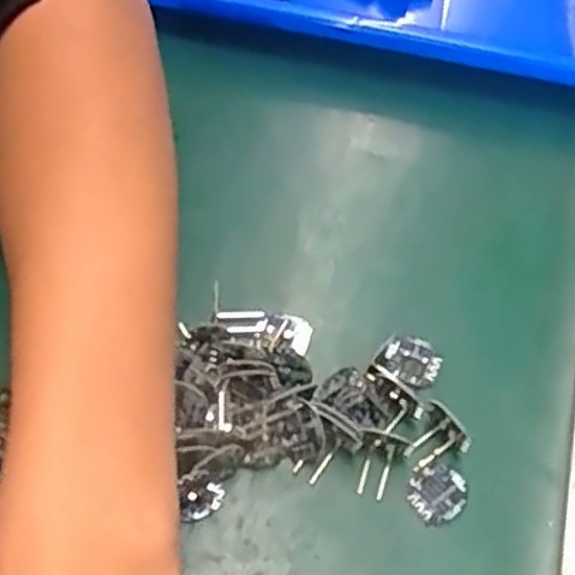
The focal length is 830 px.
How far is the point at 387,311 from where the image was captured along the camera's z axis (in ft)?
1.221

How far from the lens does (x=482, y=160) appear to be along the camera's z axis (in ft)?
1.405

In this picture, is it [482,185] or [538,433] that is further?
[482,185]

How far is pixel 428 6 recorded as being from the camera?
1.588 ft

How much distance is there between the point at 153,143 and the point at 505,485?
190mm

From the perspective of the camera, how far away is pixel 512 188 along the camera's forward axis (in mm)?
416

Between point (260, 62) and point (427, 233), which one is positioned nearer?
point (427, 233)

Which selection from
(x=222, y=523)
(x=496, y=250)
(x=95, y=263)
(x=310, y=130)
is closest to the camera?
(x=95, y=263)

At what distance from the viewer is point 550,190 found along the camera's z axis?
415mm

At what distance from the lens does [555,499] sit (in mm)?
330

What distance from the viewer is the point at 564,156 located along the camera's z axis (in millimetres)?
434

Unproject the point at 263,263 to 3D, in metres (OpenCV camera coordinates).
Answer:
(-0.011, -0.011, 0.383)

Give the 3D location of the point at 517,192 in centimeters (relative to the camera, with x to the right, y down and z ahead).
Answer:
(11.5, -4.7, 41.4)

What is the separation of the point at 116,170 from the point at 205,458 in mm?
109

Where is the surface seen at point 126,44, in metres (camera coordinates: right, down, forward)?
(-0.061, -0.092, 0.318)

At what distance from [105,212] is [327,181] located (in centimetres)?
16.3

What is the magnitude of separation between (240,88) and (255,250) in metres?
0.108

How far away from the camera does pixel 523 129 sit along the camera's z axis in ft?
1.454

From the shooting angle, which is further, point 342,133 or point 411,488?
point 342,133

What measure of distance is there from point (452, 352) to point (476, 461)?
0.167 feet

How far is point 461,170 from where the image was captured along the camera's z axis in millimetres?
423

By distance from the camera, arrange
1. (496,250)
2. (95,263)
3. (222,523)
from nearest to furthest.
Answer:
1. (95,263)
2. (222,523)
3. (496,250)

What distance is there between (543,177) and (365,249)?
105 mm
